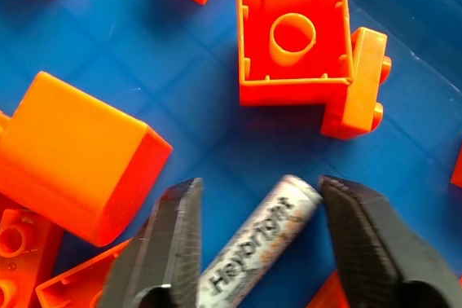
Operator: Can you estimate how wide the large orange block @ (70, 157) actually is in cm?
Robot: 4.4 cm.
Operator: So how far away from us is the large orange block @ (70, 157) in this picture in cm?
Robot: 8.5 cm.
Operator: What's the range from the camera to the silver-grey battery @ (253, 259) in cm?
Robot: 9.3 cm.
